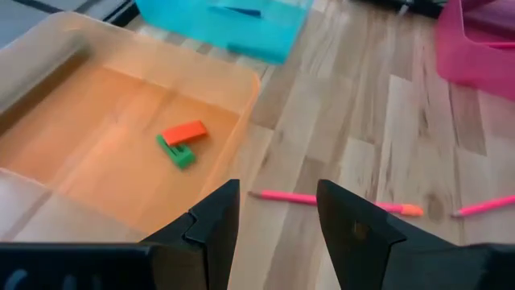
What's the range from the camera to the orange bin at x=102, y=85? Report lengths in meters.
~0.333 m
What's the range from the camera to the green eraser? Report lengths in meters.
~0.281 m
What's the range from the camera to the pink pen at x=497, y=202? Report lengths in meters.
~0.290 m
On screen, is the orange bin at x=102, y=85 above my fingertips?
yes
